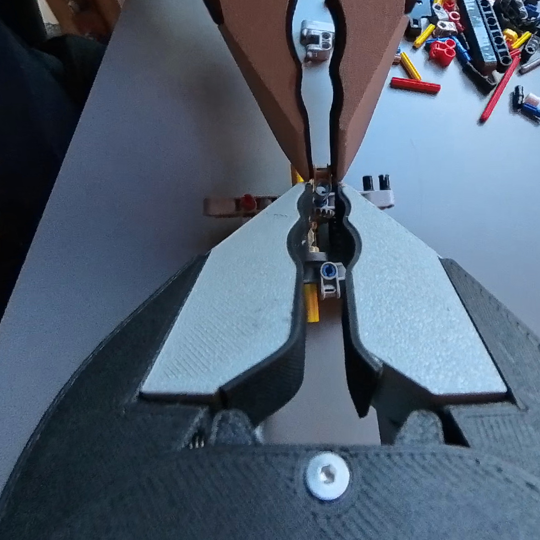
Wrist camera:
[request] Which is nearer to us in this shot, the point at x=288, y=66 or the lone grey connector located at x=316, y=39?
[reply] point at x=288, y=66
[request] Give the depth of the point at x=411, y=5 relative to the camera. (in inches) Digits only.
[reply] 4.1
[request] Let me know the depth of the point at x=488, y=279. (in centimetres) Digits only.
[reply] 17.5
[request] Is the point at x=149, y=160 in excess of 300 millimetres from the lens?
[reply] No
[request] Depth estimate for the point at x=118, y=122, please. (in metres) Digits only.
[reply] 0.199
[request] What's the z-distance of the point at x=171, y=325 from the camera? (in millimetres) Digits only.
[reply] 82
